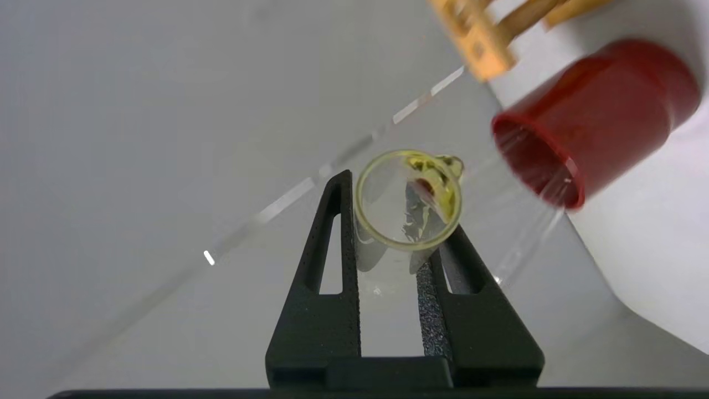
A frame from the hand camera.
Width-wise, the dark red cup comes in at 7.2 centimeters.
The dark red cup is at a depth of 20.4 centimeters.
